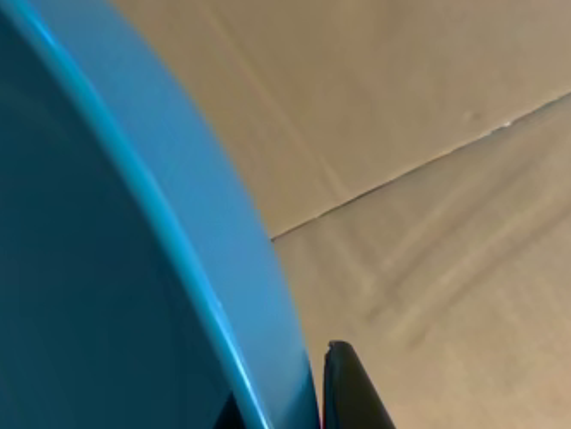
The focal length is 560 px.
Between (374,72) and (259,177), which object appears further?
(259,177)

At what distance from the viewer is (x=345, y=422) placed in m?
0.067

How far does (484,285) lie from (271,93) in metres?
0.168

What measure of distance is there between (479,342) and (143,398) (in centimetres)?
27.3

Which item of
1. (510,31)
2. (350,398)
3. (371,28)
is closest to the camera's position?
(350,398)

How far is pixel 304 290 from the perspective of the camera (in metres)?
0.380

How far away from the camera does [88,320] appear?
0.392ft

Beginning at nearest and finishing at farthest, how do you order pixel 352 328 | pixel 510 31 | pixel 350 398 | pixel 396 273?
pixel 350 398 < pixel 510 31 < pixel 396 273 < pixel 352 328

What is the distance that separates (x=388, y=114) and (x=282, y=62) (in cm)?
6.6

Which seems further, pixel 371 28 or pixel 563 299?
pixel 563 299

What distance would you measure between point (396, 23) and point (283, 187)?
0.123 m

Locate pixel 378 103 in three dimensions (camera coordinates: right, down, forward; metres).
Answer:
(0.050, -0.060, 0.295)

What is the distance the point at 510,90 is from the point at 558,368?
17.7 centimetres

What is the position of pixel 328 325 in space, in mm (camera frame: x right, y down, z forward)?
(30, 76, 386)

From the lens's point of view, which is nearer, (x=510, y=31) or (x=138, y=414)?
(x=138, y=414)

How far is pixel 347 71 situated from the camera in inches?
11.54

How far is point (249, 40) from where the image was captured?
306 millimetres

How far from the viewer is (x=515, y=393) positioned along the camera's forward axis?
354 mm

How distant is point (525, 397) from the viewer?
0.352 meters

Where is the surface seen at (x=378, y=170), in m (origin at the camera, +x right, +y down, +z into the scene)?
(0.053, -0.025, 0.315)

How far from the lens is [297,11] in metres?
0.288

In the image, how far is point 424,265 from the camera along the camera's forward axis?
1.095 feet

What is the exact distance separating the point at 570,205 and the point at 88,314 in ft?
0.823
